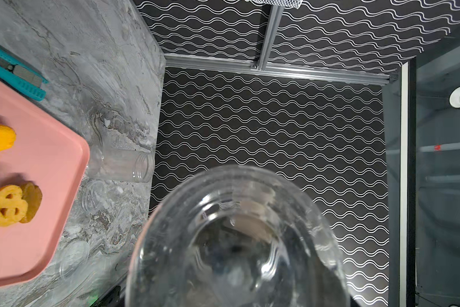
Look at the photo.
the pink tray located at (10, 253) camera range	27.2 cm
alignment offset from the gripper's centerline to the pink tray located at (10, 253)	left by 32.0 cm, then down by 15.4 cm
